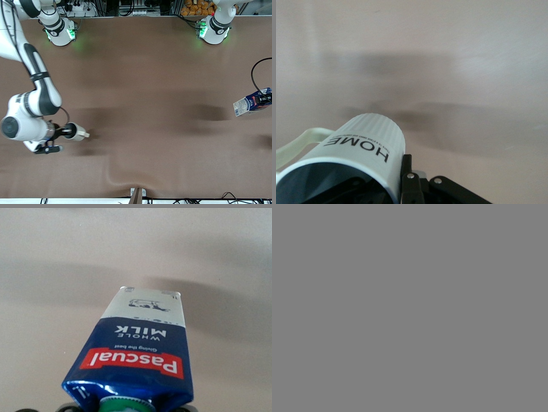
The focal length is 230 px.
The distance of the point at 251,310 from the milk seen at 134,353 is about 0.38 meters.
Between the milk seen at 134,353 and the point at 32,248, the object deeper in the scene is the point at 32,248.
In camera coordinates, the point at 60,293 has a depth of 0.46 meters.
The nearer to the camera, of the point at 72,353 and the point at 89,212, is the point at 89,212.
From the viewpoint of this photo, the point at 17,238 is 0.43 meters away.
From where the picture was taken, the point at 55,229 is about 0.42 meters away.
The point at 60,293 lies at a distance from the point at 55,229 of about 0.12 meters.
